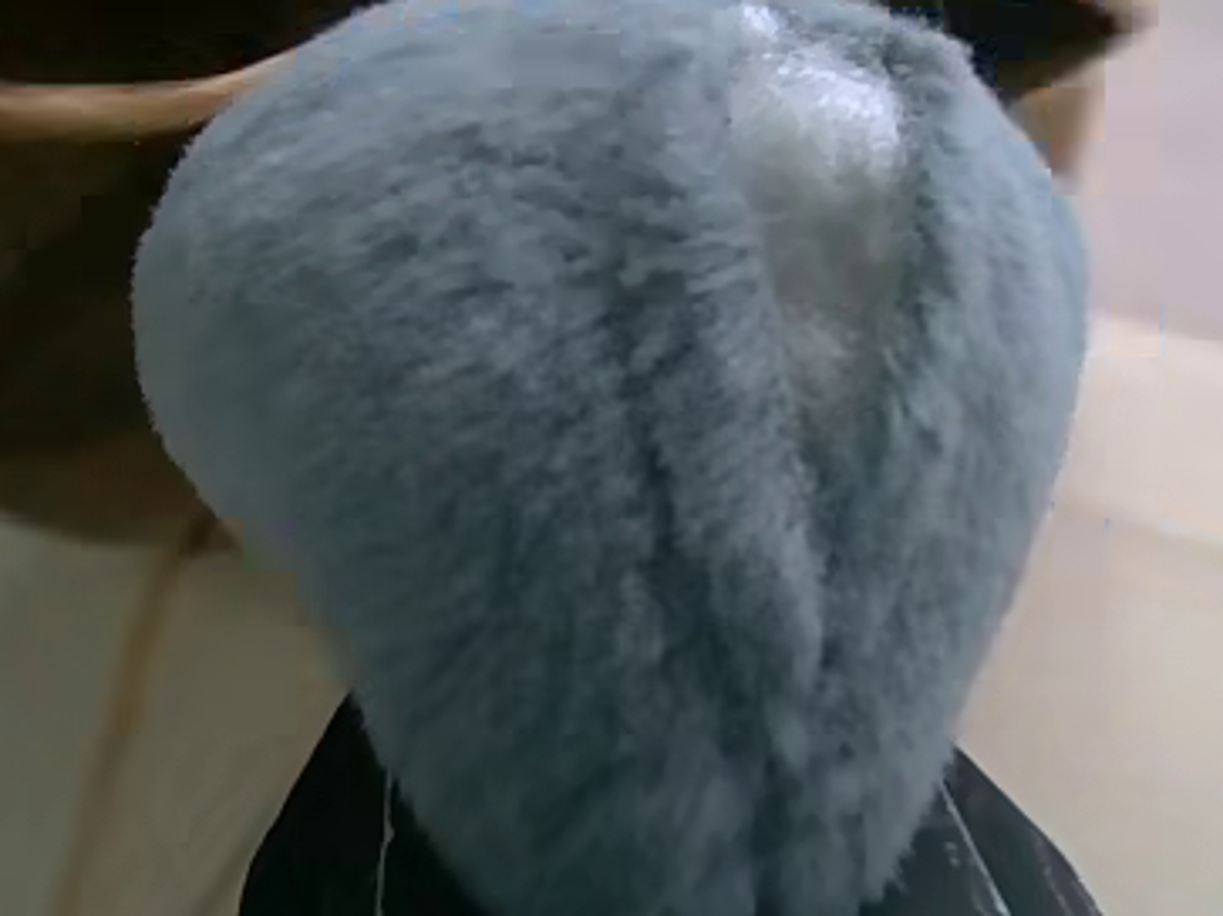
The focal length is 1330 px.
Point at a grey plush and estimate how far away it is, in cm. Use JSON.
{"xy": [614, 503], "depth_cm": 5.6}
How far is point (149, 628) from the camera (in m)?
0.26
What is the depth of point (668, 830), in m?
0.06
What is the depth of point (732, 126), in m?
0.06
